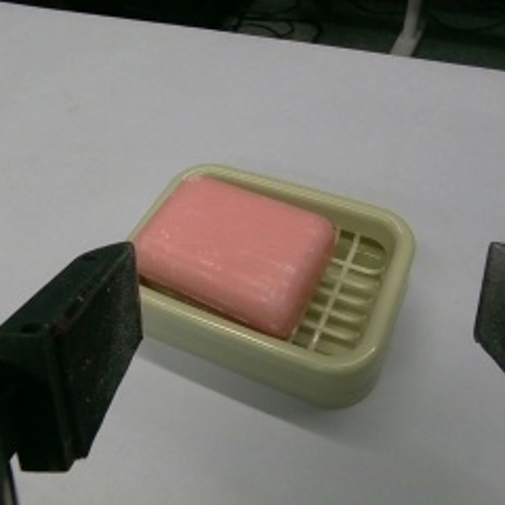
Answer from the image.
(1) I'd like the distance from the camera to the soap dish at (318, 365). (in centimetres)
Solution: Somewhere near 16.7 cm.
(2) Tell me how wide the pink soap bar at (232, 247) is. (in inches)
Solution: Approximately 2.0 in.
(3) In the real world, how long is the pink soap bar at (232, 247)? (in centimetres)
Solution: Around 7.6 cm long.
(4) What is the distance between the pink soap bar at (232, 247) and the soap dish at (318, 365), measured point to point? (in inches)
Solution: Just about 2.3 in.
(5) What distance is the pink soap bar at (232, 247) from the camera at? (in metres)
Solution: The depth is 0.186 m.
